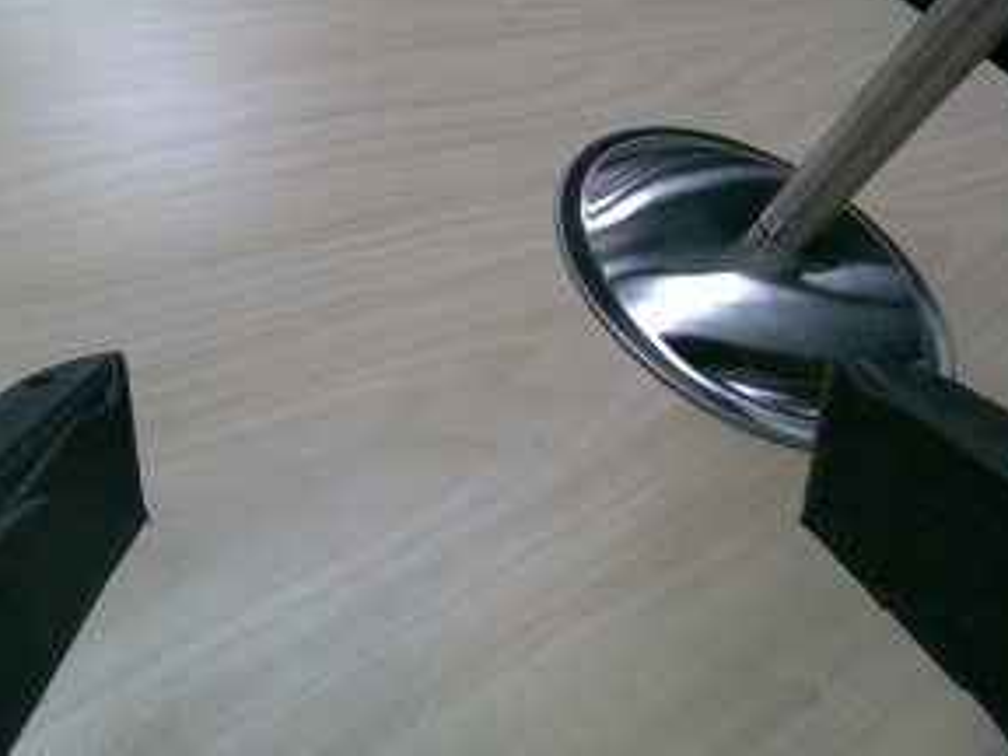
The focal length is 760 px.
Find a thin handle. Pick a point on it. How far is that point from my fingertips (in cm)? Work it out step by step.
Where the fingertips would meet: pixel (464, 387), depth ≈ 11.4 cm
Thin handle: pixel (813, 190), depth ≈ 24.0 cm
Ahead = object depth − fingertip depth = 24.0 − 11.4 = 12.6 cm
Right of the fingertips ≈ 12.2 cm
Down from the fingertips ≈ -5.4 cm
Straight-line distance = √(ahead² + right² + down²) = √(12.6² + 12.2² + (-5.4)²) = 18.4 cm
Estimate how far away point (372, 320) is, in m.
0.218
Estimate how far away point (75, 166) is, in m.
0.228
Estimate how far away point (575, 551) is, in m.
0.187
